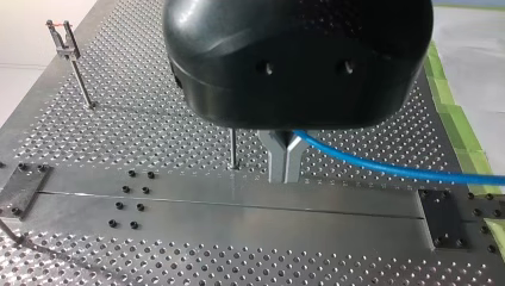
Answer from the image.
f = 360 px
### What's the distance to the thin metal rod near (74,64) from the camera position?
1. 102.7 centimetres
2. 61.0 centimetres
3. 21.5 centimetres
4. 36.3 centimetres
2.

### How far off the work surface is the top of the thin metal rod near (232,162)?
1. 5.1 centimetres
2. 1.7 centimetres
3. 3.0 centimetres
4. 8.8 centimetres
1.

